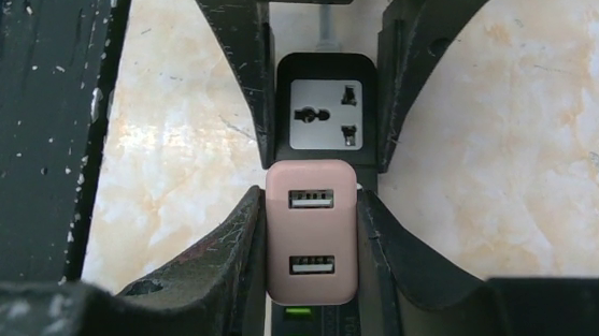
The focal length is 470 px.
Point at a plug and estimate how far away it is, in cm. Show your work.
Pixel: (310, 187)
Edges: (310, 160), (312, 304)
Apparent size = sqrt((312 - 310)**2 + (304 - 160)**2) = 144 px
Actual size ~ 3.9 cm
Depth = focal length * actual size / apparent size = 470 * 3.9 / 144 = 12.7 cm
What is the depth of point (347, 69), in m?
0.23
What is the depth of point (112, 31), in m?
0.26
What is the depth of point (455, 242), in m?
0.24
